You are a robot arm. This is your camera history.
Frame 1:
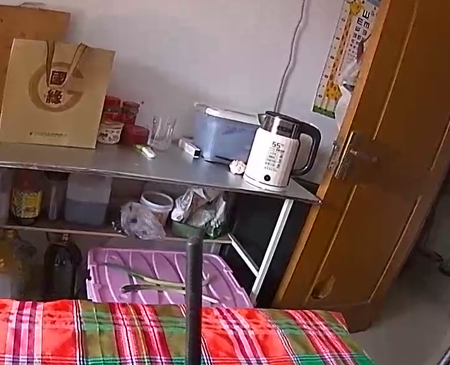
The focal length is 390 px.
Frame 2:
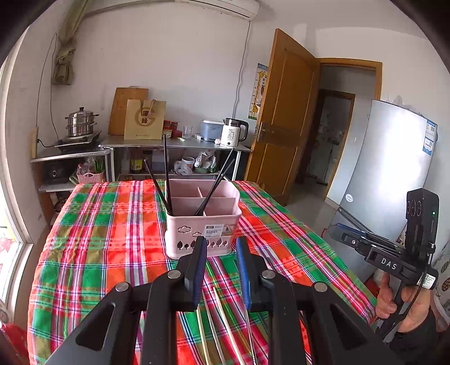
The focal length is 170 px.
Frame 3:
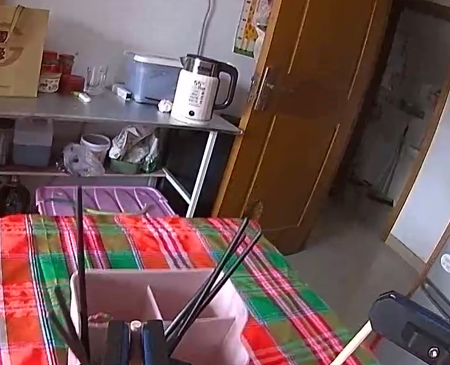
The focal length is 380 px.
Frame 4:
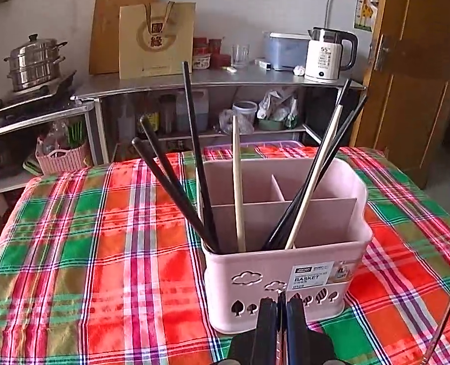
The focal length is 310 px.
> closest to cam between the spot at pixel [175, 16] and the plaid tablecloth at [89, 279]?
the plaid tablecloth at [89, 279]
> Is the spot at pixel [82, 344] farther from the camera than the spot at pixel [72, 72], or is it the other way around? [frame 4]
the spot at pixel [72, 72]
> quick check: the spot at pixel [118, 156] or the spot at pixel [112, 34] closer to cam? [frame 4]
the spot at pixel [112, 34]
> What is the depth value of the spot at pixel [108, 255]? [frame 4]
1.2 ft
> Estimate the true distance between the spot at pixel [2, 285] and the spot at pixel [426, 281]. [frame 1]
10.7 ft
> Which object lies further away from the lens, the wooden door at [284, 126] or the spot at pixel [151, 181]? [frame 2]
the wooden door at [284, 126]
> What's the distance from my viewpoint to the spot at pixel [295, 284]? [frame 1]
4.9 ft
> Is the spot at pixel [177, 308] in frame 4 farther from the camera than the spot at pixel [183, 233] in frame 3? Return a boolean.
false
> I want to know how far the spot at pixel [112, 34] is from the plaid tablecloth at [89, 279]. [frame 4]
4.3 ft
